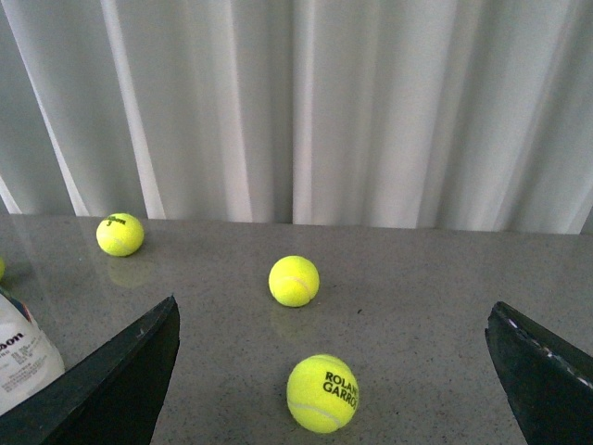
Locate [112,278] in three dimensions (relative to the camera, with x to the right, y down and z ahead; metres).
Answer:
(-0.278, 0.078, 0.553)

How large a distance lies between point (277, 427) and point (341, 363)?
8.8 centimetres

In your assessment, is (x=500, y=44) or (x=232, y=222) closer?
(x=500, y=44)

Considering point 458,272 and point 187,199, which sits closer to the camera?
point 458,272

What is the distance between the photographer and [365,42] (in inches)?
21.82

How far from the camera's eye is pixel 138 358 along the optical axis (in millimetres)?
78

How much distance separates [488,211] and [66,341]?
0.699 meters

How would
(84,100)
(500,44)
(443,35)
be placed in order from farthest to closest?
(84,100), (500,44), (443,35)

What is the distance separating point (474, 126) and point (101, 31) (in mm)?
617

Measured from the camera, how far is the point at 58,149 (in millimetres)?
626

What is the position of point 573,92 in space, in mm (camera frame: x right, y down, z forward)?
(438, -214, 580)

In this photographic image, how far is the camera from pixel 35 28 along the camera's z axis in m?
0.532

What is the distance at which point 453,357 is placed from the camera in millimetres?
430

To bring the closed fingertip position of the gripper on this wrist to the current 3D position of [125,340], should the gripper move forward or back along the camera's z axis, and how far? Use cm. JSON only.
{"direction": "back", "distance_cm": 2.2}

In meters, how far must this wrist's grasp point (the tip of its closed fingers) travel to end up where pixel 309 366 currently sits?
0.257

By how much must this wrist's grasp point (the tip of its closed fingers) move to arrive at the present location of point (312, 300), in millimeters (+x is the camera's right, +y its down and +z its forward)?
(14, 80, 412)

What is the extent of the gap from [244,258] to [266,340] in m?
0.184

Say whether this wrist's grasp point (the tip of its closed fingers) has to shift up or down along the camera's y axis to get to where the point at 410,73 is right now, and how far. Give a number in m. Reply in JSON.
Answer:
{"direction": "up", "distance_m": 0.253}

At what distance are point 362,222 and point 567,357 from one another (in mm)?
666

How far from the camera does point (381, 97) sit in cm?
59.5

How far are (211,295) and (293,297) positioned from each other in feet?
0.406

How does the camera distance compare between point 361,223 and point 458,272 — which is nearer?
point 458,272

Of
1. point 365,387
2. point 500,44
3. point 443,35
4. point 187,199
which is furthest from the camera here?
point 187,199

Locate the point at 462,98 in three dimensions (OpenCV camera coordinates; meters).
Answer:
(0.274, -0.212, 0.605)

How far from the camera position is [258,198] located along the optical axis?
68.1 cm

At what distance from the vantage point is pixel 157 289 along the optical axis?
530mm

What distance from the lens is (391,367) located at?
0.414 metres
